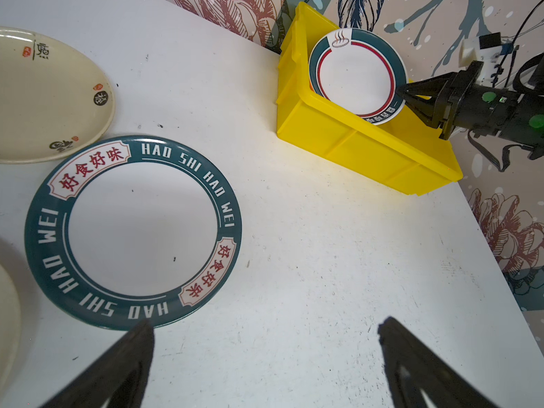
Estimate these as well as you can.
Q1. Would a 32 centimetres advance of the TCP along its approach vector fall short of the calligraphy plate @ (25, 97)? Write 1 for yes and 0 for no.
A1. 0

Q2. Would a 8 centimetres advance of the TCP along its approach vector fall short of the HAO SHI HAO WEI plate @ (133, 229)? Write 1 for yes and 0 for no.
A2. 1

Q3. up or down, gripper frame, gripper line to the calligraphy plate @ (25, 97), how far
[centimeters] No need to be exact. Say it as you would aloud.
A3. Up seven centimetres

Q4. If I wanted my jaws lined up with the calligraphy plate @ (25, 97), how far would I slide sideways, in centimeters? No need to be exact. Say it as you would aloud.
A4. Left twenty-four centimetres

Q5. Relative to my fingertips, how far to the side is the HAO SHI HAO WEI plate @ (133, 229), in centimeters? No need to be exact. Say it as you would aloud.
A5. Left thirteen centimetres

